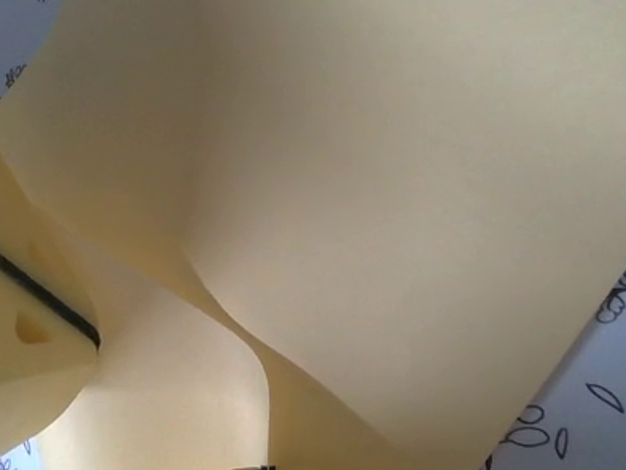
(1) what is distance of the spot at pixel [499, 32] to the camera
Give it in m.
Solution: Its depth is about 0.083 metres.
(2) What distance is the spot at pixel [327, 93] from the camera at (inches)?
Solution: I'd say 3.6 inches.
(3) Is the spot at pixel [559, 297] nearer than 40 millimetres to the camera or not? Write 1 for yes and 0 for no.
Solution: 0
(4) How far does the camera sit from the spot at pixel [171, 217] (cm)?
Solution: Approximately 10.0 centimetres.
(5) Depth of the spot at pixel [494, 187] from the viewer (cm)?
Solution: I'd estimate 8.4 centimetres.
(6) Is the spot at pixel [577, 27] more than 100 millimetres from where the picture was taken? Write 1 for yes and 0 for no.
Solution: 0
